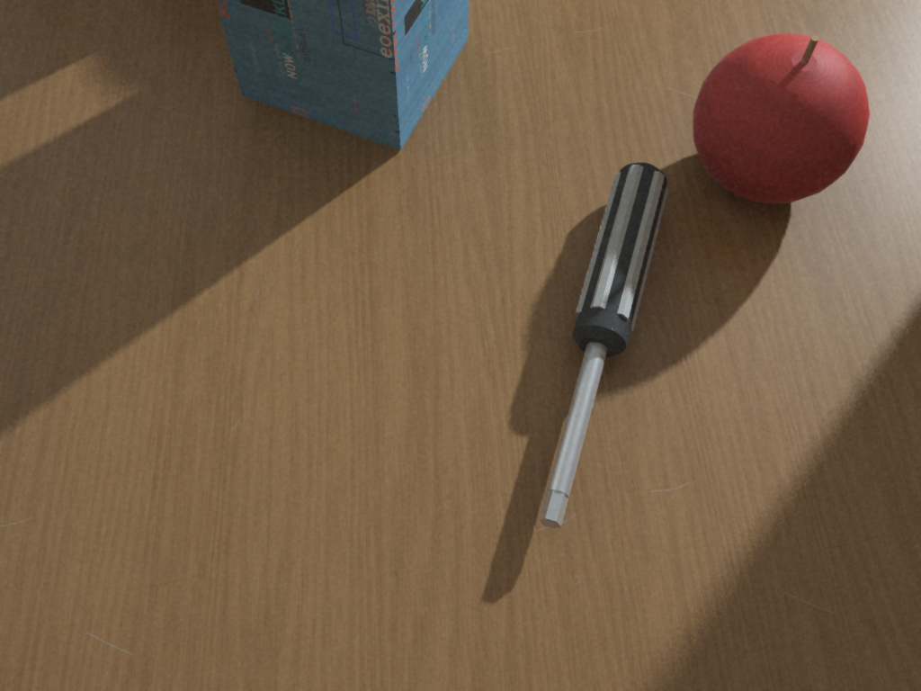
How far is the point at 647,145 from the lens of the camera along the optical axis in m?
0.364

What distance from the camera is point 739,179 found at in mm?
324

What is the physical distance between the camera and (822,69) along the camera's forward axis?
308mm

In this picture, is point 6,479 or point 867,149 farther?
point 867,149

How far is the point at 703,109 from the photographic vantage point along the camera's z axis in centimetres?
32.6

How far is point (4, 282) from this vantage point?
12.95 inches

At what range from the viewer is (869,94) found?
37.9cm

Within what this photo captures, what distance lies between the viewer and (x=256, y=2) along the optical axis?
0.323 meters

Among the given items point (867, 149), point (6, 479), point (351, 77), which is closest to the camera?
point (6, 479)

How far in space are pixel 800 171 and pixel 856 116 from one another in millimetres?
26

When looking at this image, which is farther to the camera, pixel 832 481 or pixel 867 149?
pixel 867 149

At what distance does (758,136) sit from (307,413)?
180 millimetres

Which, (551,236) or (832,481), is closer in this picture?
(832,481)

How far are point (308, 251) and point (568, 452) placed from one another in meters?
0.125

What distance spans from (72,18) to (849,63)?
1.042 feet

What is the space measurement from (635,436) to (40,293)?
0.216 meters

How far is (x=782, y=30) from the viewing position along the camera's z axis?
397 mm

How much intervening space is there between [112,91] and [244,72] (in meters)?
0.060

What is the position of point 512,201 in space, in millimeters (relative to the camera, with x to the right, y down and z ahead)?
(20, -56, 349)

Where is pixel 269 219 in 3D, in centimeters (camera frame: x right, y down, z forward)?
(-7.2, -4.8, 34.4)

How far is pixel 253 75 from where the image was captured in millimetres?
359

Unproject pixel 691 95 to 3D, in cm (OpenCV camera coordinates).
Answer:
(9.6, -10.4, 37.7)

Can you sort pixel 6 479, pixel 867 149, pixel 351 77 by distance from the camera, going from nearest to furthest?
1. pixel 6 479
2. pixel 351 77
3. pixel 867 149
